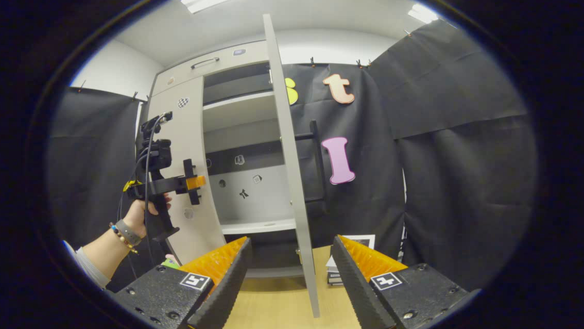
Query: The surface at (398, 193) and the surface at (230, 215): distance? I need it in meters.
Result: 1.045 m
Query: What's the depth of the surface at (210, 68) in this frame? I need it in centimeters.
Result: 41.2 cm
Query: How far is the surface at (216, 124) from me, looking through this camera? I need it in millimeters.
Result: 647 mm
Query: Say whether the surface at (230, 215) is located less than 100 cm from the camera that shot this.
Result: Yes
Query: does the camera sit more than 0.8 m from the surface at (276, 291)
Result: No
